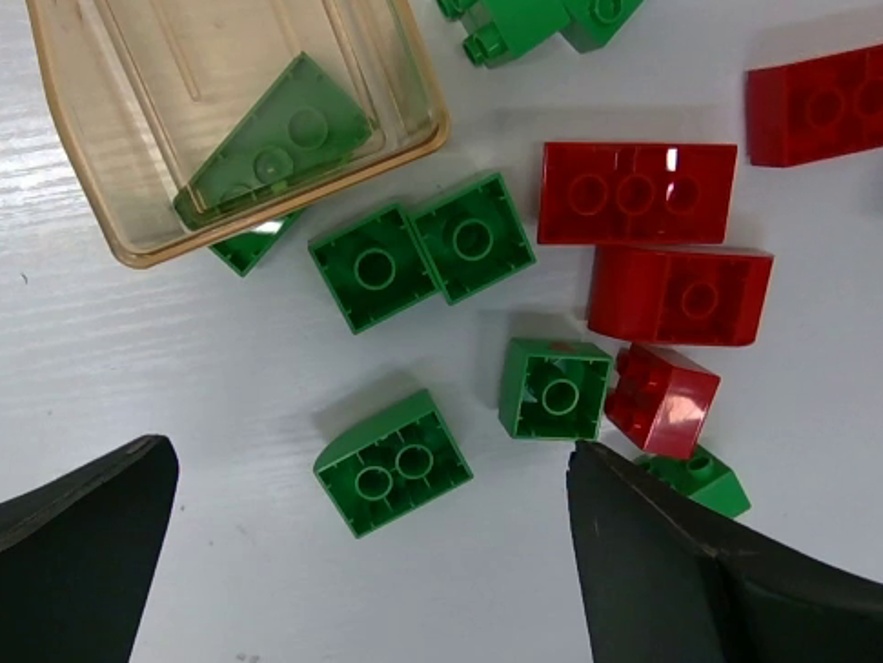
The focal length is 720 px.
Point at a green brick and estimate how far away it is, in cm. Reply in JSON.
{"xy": [392, 463], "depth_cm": 24.9}
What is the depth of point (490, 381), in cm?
26.5
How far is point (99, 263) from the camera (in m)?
0.235
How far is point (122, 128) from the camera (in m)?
0.221
